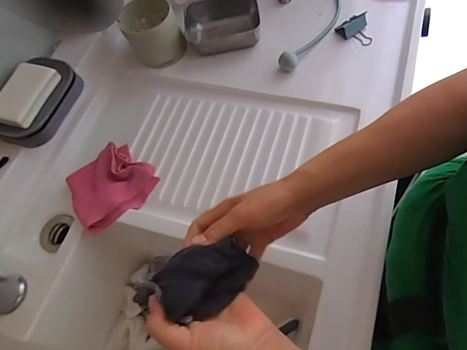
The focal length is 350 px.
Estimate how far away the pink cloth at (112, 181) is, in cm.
54.7
